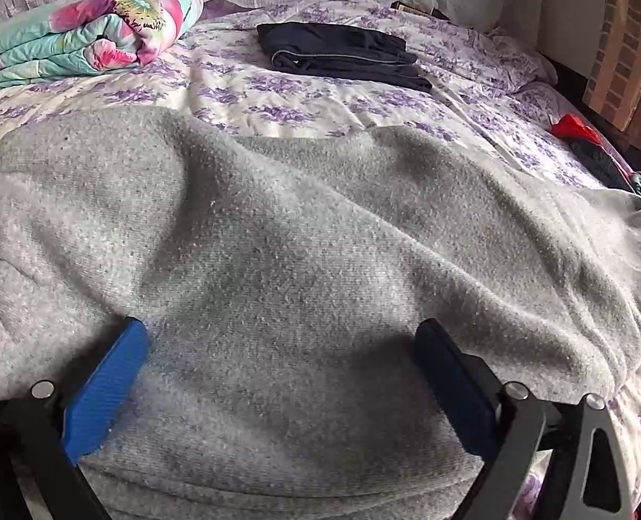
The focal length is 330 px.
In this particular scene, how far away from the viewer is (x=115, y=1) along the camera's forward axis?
0.245 meters

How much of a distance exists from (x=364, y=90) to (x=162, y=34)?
286 mm

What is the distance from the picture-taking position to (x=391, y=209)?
0.483ft

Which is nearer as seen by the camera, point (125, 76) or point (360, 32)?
point (125, 76)

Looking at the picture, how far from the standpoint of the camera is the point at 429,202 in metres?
0.151

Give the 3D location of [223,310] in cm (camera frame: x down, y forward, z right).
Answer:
(1.8, 10.7, -3.3)

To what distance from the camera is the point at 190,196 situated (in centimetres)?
11.8

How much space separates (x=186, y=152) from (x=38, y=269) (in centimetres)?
7.5

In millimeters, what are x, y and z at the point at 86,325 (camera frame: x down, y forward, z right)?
(24, 87, -77)

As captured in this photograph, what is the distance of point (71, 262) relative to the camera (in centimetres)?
8.8

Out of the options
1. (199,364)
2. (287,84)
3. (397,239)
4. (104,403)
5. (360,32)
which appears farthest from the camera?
(360,32)

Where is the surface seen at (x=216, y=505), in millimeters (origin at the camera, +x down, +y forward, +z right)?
(74, 72, -28)

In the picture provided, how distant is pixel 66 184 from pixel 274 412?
0.353 feet

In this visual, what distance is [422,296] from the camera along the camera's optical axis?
0.122m

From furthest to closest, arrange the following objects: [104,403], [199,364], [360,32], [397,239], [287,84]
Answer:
[360,32]
[287,84]
[397,239]
[199,364]
[104,403]

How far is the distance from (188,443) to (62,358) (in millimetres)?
49

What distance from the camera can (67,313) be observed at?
0.278 feet

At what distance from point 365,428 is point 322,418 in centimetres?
1.4

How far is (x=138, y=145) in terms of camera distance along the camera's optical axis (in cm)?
10.8

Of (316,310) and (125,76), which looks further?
(125,76)

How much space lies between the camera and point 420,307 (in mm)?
121

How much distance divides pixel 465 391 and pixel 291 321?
0.197ft

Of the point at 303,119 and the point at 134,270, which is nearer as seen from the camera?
the point at 134,270
